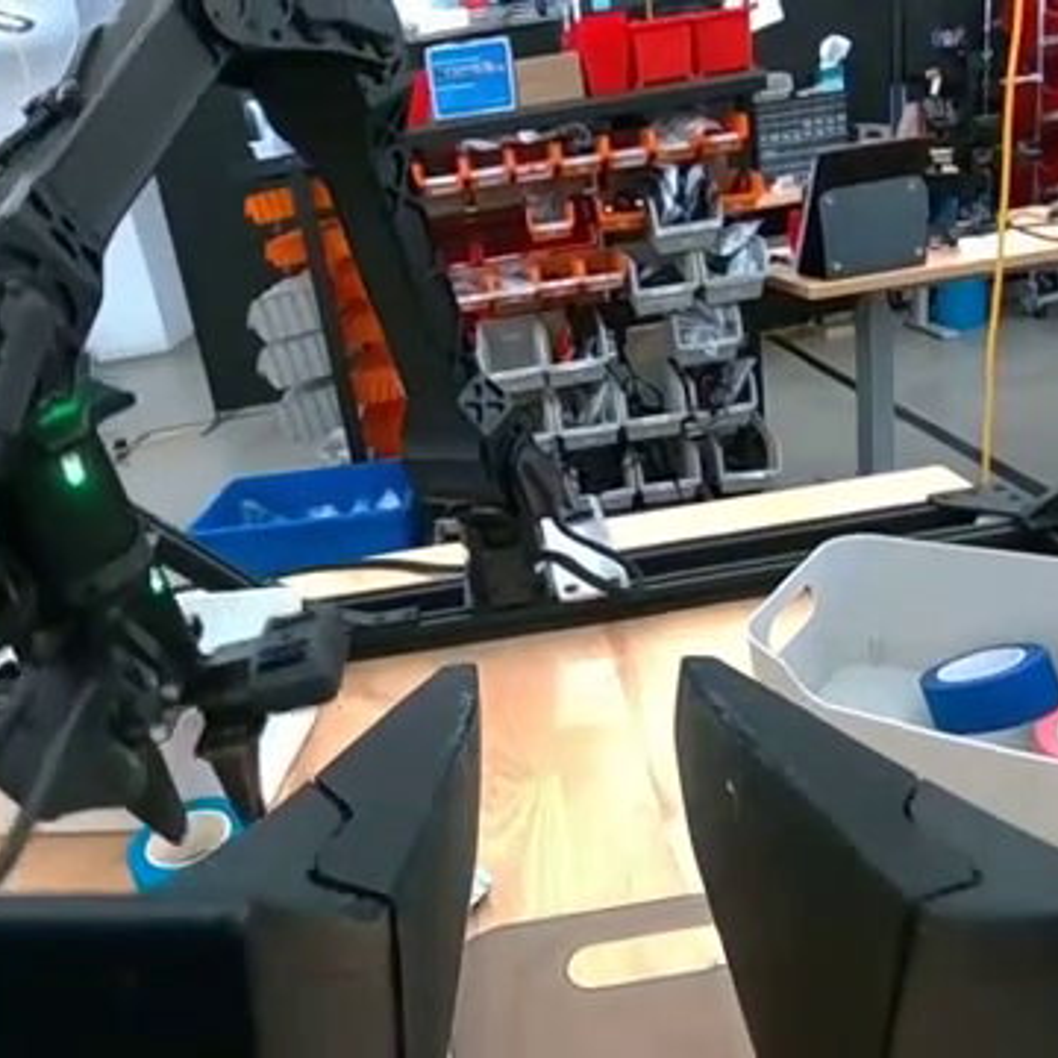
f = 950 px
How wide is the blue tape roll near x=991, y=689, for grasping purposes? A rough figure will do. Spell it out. forty-one millimetres
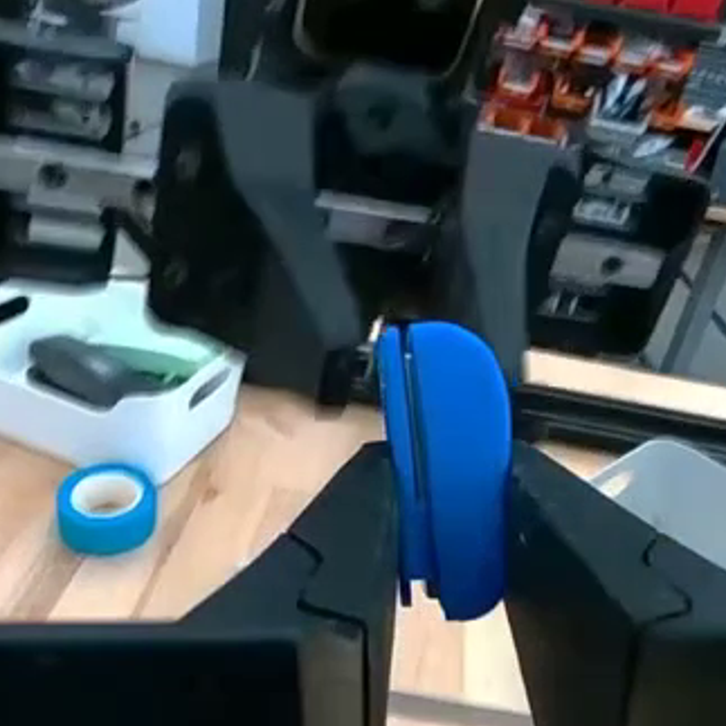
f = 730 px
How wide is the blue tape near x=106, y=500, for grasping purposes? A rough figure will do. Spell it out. fifty-nine millimetres
